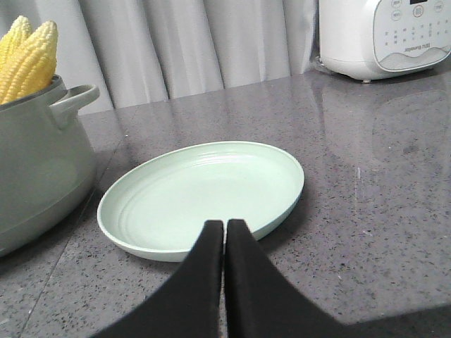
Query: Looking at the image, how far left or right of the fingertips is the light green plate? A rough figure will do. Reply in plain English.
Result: The horizontal offset in the image from the tool tip to the light green plate is 7 cm left.
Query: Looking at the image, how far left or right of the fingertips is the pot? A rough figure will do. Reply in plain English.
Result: The horizontal offset in the image from the tool tip to the pot is 16 cm left.
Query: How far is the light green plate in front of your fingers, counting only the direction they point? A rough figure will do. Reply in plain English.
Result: Depth-wise, along the approach, the light green plate lies in front of the fingers by 21 cm.
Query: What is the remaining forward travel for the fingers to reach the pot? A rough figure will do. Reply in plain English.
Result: The approach depth from the fingertips to the pot is about 21 cm.
